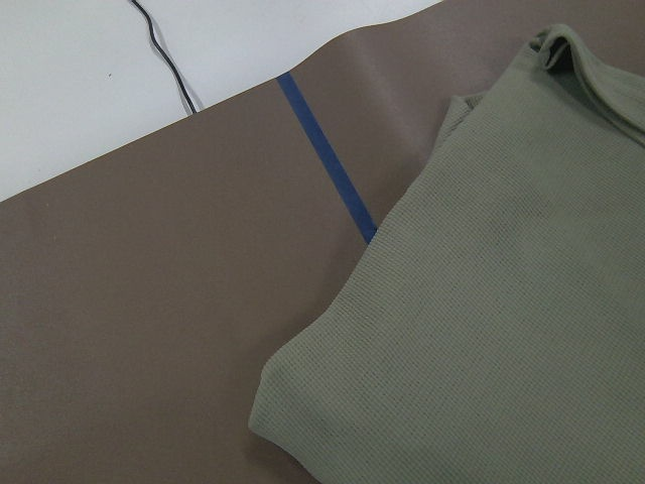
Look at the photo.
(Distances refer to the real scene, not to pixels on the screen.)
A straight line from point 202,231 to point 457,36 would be 22 cm long.
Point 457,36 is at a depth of 33 cm.
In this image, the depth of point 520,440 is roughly 24 cm.
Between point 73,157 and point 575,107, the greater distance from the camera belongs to point 73,157.
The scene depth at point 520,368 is 25 cm.
